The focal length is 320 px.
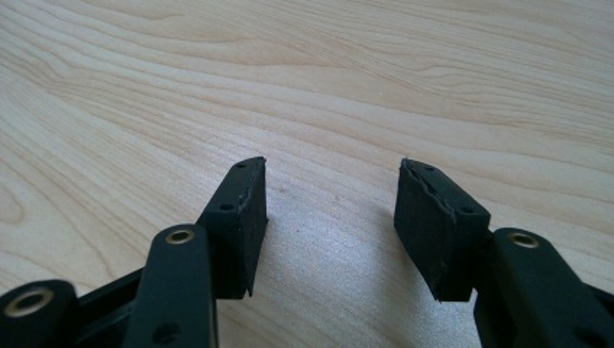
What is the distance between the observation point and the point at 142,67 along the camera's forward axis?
158mm

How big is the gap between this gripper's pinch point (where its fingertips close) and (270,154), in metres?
0.031

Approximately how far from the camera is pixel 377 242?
105 millimetres

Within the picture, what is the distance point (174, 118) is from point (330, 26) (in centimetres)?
10.4

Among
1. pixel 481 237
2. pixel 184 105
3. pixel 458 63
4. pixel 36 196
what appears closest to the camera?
pixel 481 237

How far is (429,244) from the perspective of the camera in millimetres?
75

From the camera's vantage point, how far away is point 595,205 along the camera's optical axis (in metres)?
0.114

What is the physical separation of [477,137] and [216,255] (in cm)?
11.6

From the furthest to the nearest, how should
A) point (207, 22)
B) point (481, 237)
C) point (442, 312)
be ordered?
point (207, 22)
point (442, 312)
point (481, 237)

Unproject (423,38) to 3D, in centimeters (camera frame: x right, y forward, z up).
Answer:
(6.6, 17.6, 7.6)

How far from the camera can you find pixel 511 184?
0.119 meters

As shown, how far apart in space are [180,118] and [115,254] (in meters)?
0.062

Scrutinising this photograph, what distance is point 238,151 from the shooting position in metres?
0.127

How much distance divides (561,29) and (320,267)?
0.201m

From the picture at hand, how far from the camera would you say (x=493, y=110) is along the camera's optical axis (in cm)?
14.2

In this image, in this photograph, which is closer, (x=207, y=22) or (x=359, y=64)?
(x=359, y=64)

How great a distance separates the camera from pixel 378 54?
16.6cm

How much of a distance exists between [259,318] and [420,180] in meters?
0.060

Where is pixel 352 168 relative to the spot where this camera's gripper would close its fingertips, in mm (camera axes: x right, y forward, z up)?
(9, 10, 8)

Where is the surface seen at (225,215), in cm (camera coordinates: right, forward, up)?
(-1.8, 6.8, -0.9)

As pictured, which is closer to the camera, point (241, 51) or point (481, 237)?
point (481, 237)

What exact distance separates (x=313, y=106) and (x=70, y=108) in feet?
0.359

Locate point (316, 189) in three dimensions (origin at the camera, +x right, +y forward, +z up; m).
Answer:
(0.004, 0.117, -0.006)

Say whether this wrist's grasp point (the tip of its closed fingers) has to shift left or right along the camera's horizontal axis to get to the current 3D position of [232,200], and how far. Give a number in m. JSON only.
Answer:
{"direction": "left", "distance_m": 0.026}

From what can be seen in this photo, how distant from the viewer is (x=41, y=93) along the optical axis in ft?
0.479

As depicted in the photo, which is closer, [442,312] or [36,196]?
[442,312]

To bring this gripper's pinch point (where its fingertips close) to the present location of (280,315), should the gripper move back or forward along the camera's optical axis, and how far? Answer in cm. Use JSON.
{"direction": "back", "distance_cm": 2.1}
